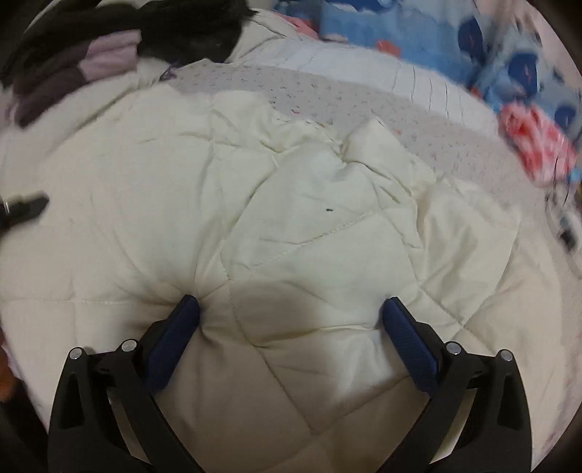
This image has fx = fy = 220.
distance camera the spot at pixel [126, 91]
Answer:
around 13.0 in
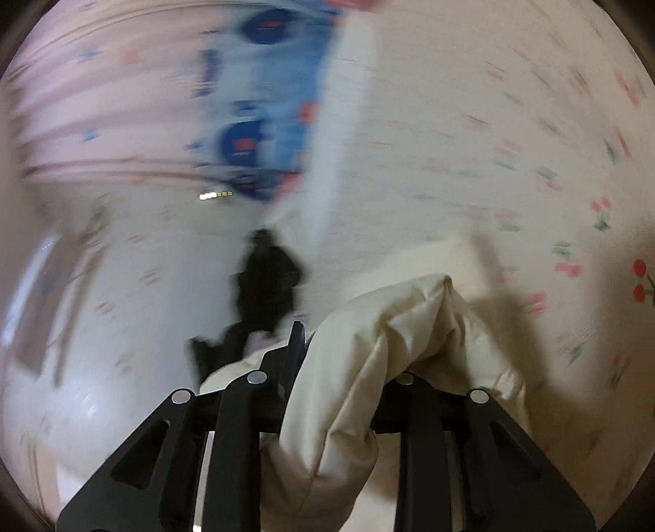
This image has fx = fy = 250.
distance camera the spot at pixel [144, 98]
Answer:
around 25.1 in
